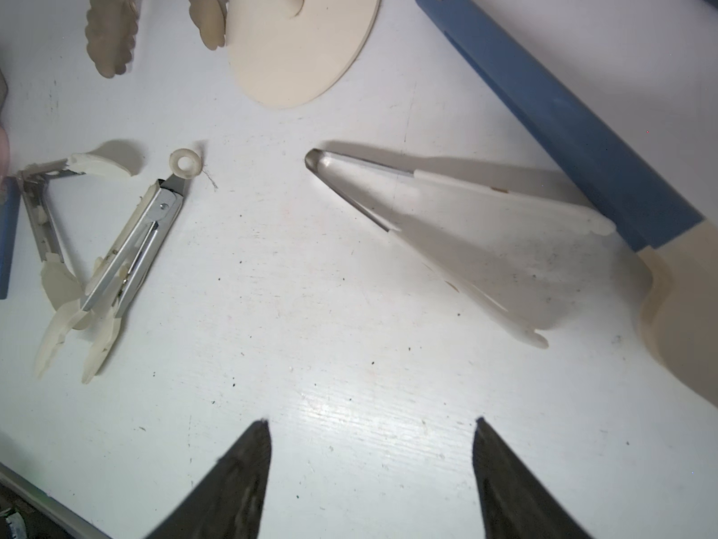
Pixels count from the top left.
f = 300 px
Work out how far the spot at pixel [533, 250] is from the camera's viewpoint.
16 centimeters
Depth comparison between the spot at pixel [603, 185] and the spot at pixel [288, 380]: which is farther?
The spot at pixel [288, 380]
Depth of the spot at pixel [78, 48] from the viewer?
36 centimeters
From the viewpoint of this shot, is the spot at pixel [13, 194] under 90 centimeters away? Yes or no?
Yes
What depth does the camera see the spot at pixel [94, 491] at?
34 centimeters
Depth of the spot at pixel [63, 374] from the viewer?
36 centimeters
